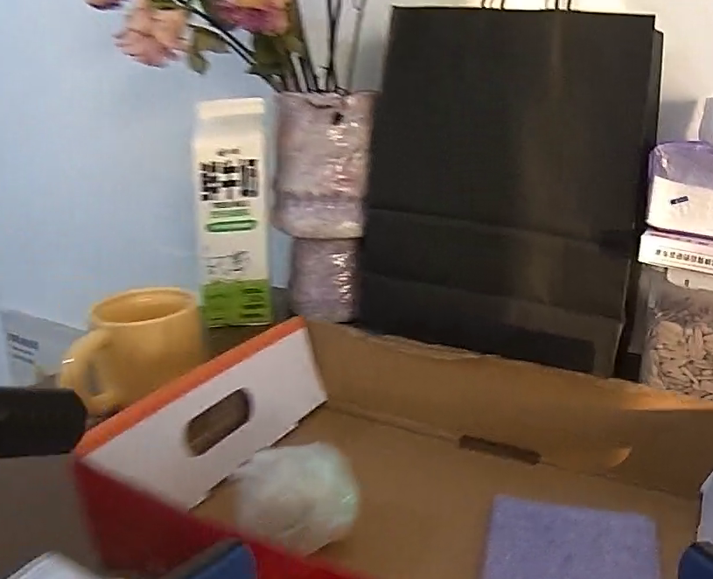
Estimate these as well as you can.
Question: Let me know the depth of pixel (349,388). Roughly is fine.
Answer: Pixel (349,388) lies at roughly 487 millimeters from the camera.

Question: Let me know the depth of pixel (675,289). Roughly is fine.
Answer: Pixel (675,289) lies at roughly 491 millimeters from the camera.

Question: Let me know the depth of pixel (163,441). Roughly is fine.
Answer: Pixel (163,441) lies at roughly 361 millimeters from the camera.

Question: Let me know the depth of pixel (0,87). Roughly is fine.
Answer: Pixel (0,87) lies at roughly 1132 millimeters from the camera.

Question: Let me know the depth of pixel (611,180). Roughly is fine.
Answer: Pixel (611,180) lies at roughly 503 millimeters from the camera.

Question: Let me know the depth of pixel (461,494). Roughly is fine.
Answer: Pixel (461,494) lies at roughly 389 millimeters from the camera.

